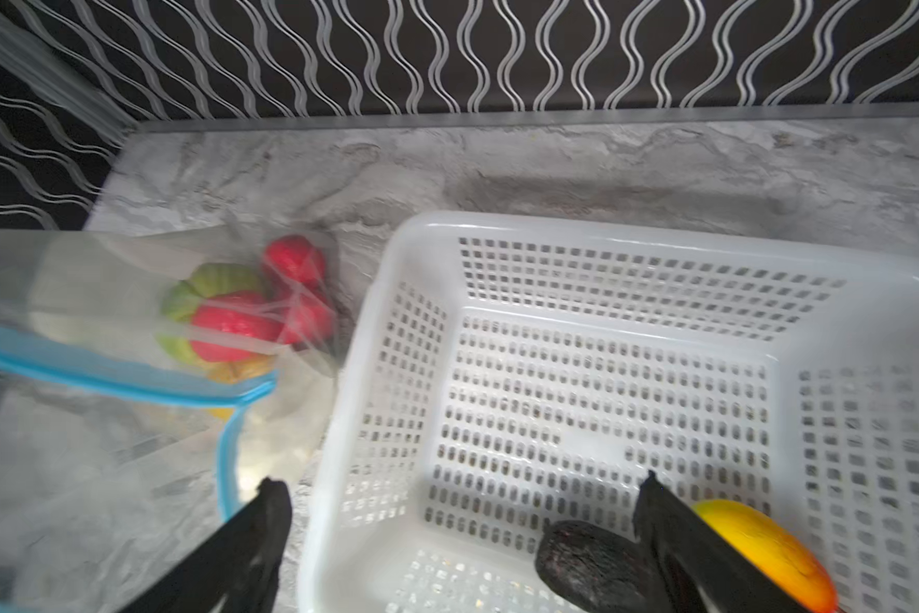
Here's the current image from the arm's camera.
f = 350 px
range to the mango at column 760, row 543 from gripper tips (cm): 24.2
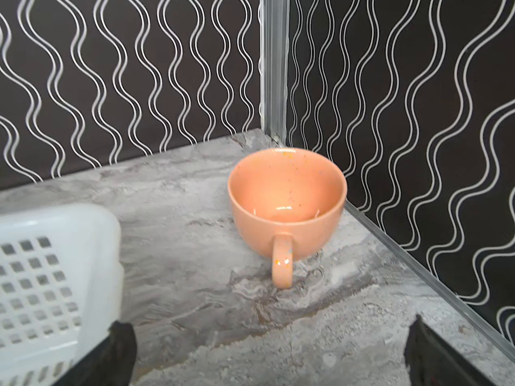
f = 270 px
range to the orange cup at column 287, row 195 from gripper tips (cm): 24.0
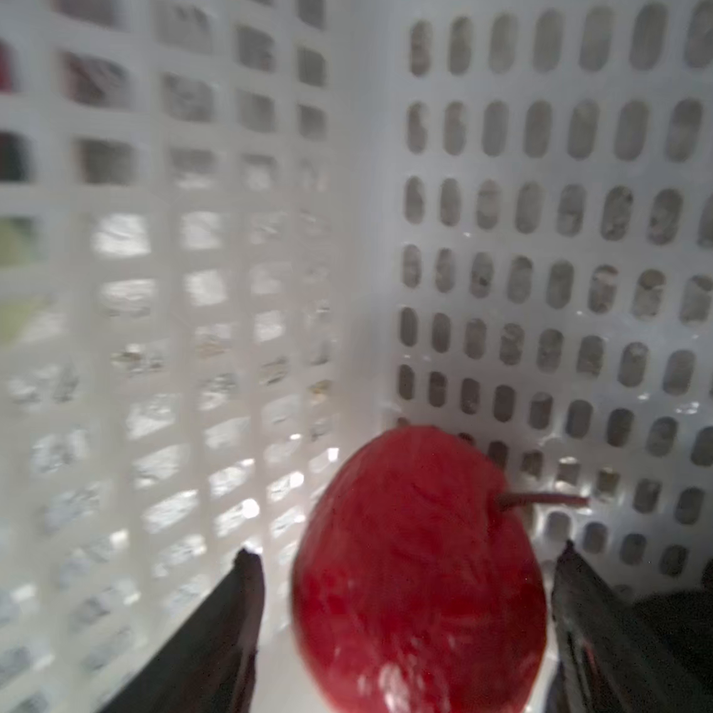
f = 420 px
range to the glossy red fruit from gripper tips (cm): 1.1
